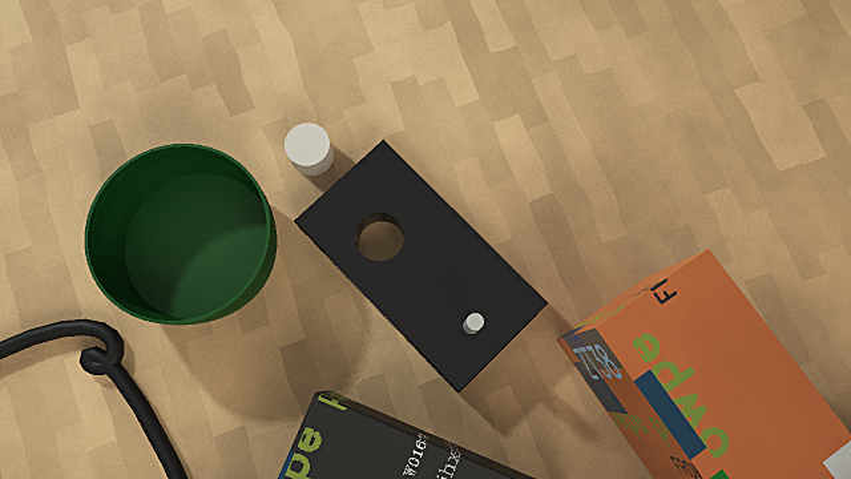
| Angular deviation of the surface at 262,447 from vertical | 90° |
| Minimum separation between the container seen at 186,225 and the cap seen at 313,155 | 1.7 centimeters |
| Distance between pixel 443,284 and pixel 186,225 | 10.5 centimeters |
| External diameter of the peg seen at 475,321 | 0.6 centimeters |
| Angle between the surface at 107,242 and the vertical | 6° |
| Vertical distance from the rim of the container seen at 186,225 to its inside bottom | 2.5 centimeters |
